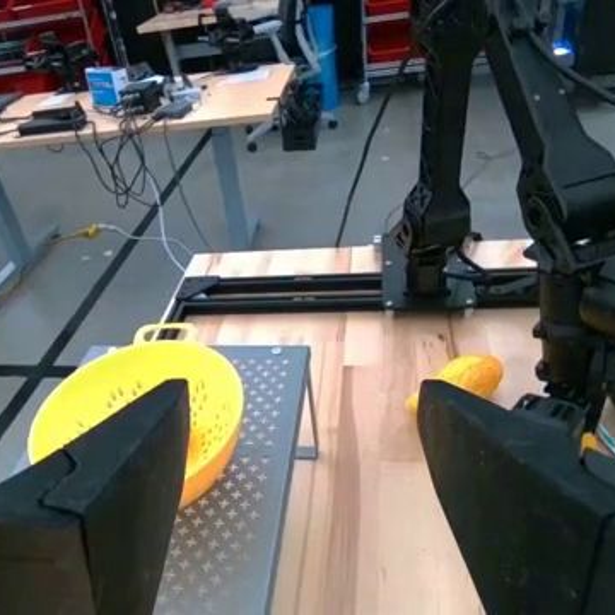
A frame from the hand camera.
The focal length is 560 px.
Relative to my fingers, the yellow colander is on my left.
